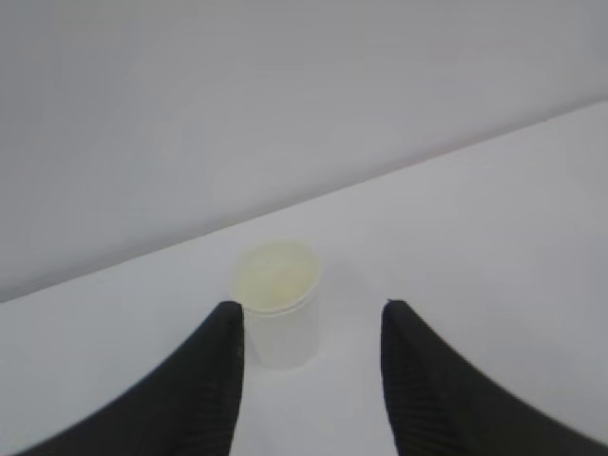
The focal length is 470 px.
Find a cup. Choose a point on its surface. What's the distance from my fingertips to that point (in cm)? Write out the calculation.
Where the fingertips would meet: at (312, 335), depth ≈ 12.0 cm
Cup: at (277, 275), depth ≈ 36.7 cm
Forward = object depth − fingertip depth = 36.7 − 12.0 = 24.7 cm
Right of the fingertips ≈ -2.3 cm
Down from the fingertips ≈ 1.8 cm
Straight-line distance = √(forward² + right² + down²) = √(24.7² + (-2.3)² + 1.8²) = 24.9 cm
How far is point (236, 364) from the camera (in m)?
0.109
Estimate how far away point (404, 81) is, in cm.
51.8
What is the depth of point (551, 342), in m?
0.362
